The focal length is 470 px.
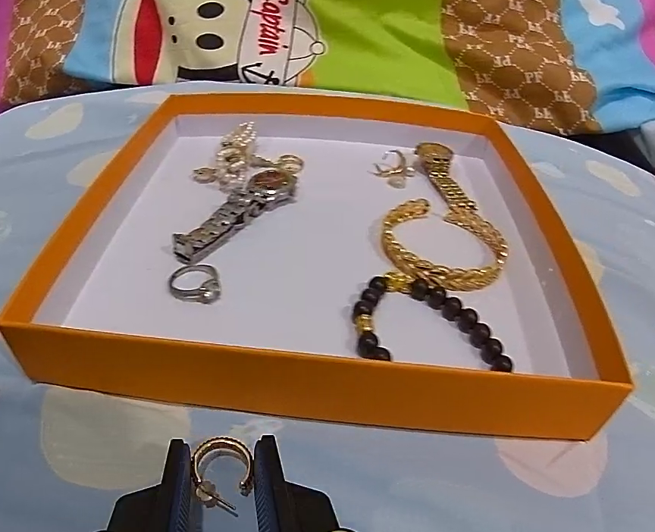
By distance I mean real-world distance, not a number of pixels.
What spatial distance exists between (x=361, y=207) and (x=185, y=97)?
138mm

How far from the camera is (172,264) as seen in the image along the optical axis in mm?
194

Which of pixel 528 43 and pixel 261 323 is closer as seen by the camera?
pixel 261 323

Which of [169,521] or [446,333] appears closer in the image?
[169,521]

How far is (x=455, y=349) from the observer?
0.170 metres

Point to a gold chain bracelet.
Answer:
(442, 255)

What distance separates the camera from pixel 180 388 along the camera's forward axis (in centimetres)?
13.3

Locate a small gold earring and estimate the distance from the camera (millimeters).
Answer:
(395, 172), 265 millimeters

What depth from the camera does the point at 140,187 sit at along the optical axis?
23.5 cm

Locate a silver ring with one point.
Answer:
(195, 286)

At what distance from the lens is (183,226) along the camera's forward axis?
0.706 feet

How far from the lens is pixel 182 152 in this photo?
271mm

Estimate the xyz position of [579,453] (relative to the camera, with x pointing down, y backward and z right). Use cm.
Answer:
(5.9, -13.9, 9.2)

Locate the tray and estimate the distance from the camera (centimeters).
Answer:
[298, 395], 13.2 centimeters

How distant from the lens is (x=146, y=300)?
0.177 metres

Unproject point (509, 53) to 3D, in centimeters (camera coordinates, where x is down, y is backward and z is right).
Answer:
(-21.0, -40.5, 18.7)

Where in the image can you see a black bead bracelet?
(434,320)

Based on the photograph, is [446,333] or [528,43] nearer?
[446,333]

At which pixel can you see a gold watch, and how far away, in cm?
(446,176), 26.2 cm

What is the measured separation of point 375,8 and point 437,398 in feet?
1.414

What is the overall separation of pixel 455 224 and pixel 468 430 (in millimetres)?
119

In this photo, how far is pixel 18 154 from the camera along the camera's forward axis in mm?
281

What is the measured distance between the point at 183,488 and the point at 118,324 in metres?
0.095
